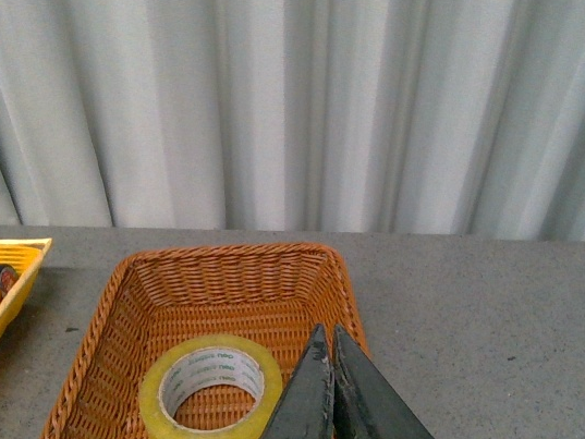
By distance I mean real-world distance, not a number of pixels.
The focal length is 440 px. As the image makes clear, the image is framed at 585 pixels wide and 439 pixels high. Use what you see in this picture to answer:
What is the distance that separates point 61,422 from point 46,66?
42.7cm

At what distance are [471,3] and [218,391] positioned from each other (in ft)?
1.64

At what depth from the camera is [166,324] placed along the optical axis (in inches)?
18.21

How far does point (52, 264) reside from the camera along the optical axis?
579 mm

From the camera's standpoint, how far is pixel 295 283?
50.1 centimetres

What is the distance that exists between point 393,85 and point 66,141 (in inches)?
17.34

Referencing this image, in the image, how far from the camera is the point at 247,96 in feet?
1.88

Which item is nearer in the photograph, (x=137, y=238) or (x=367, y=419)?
(x=367, y=419)

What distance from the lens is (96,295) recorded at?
1.716ft

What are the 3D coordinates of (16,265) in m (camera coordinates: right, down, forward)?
(-0.330, 0.055, 0.505)

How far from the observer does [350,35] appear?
535 mm

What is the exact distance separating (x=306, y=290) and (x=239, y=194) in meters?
0.23

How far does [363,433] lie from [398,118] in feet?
1.89

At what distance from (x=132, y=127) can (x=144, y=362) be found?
1.053 ft

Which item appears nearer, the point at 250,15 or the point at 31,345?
the point at 31,345

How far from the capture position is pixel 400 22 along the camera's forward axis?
0.52 m

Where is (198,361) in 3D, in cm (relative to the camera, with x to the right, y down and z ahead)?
(-8.1, 12.3, 36.8)

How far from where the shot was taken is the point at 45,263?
1.904ft

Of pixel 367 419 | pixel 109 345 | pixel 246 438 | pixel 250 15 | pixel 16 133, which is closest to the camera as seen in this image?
pixel 367 419

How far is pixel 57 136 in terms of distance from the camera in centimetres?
57.5

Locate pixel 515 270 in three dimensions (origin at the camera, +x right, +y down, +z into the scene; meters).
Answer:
(0.300, 0.069, 0.584)

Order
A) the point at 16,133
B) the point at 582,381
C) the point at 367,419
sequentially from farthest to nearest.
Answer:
the point at 16,133 → the point at 582,381 → the point at 367,419

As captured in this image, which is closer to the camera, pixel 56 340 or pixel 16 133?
pixel 56 340
